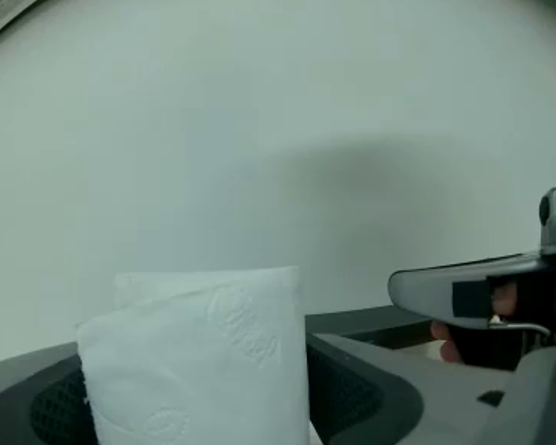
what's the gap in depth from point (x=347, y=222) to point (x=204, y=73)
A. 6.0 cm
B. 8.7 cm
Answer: A
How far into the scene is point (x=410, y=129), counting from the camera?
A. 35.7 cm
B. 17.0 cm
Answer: A
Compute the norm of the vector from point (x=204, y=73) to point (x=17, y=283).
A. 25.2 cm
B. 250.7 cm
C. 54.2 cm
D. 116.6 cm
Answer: C
